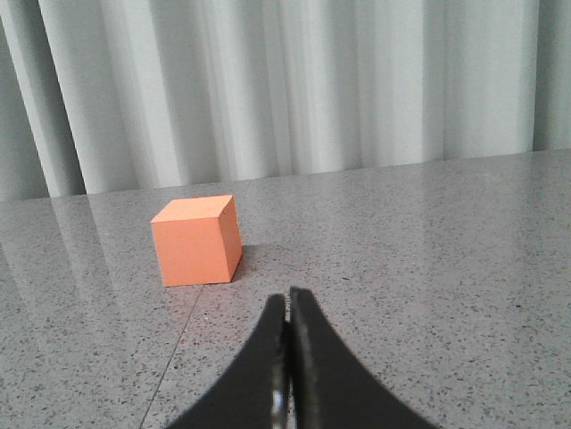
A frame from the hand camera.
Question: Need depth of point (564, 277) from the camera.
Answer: Approx. 333 mm.

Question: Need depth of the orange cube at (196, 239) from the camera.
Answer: Approx. 373 mm.

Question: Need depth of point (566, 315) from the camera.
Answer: Approx. 289 mm.

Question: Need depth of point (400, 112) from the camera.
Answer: Approx. 676 mm.

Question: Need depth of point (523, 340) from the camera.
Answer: Approx. 270 mm.

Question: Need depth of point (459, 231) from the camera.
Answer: Approx. 433 mm.

